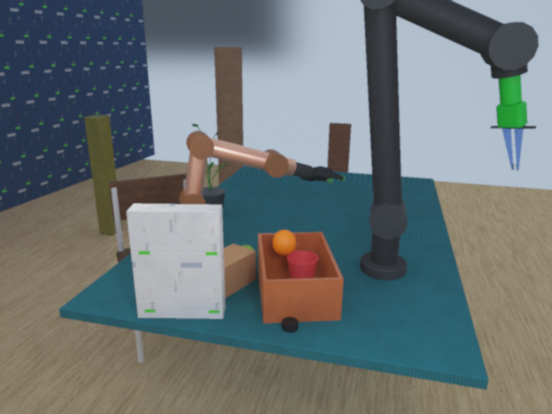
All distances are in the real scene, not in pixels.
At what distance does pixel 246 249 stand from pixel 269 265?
0.119 meters

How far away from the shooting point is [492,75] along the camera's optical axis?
1.145 meters

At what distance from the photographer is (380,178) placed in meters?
1.289

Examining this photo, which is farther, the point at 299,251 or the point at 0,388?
the point at 0,388

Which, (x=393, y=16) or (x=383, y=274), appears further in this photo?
(x=383, y=274)

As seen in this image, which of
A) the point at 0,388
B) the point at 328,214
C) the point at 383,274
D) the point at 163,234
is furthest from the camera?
the point at 0,388

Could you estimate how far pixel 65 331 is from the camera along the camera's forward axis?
2.534 m

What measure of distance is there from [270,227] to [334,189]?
1.929ft

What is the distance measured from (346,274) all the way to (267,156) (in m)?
0.451

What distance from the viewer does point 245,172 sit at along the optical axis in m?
2.492

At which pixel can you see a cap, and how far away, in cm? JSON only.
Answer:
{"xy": [289, 324], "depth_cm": 110.6}

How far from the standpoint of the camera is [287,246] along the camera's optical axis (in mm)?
1296

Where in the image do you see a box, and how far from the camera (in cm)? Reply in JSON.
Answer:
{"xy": [177, 260], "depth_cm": 110.5}

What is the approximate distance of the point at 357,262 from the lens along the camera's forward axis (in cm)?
147.0

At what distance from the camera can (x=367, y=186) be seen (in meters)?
2.278

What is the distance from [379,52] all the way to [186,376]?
1.750 metres

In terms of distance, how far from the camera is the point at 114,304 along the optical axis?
4.007 feet

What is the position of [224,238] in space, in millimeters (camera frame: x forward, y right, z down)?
(1642, -188, 116)

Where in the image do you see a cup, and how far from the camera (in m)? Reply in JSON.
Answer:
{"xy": [302, 268], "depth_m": 1.274}

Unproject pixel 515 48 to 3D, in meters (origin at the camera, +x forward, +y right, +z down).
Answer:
(1.067, 0.570, -0.376)
